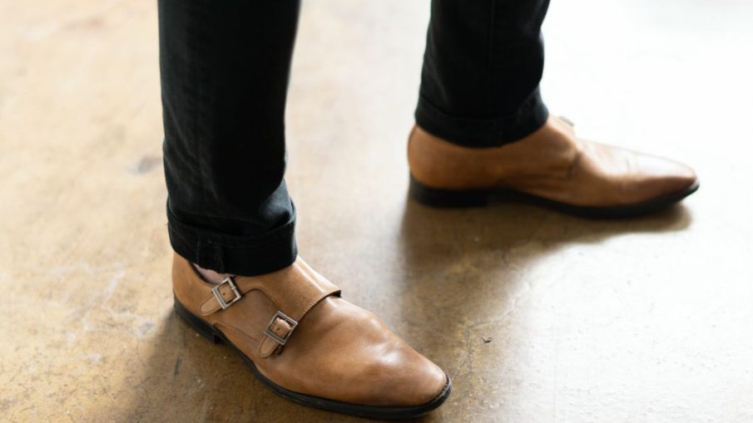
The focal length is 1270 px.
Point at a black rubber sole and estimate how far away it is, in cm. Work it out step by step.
Location: (533, 199)
Edges: (408, 192), (695, 192)
Size in pixels = 695 - 408 = 287 px
True size ≈ 28.8 cm
Depth = focal length * true size / size in pixels = 1270 * 28.8 / 287 = 127.4 cm
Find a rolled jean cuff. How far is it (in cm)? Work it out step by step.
Location: (483, 125)
Edges: (419, 125), (545, 120)
Size in pixels = sqrt((545 - 419)^2 + (125 - 120)^2) = 126 px
True size ≈ 12.3 cm
Depth = focal length * true size / size in pixels = 1270 * 12.3 / 126 = 124.0 cm
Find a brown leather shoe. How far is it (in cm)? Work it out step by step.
Location: (546, 175)
Edges: (408, 162), (697, 183)
Size in pixels = sqrt((697 - 408)^2 + (183 - 162)^2) = 290 px
True size ≈ 28.7 cm
Depth = focal length * true size / size in pixels = 1270 * 28.7 / 290 = 125.7 cm
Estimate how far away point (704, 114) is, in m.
1.420
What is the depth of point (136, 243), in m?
1.239
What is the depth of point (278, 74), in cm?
95.7
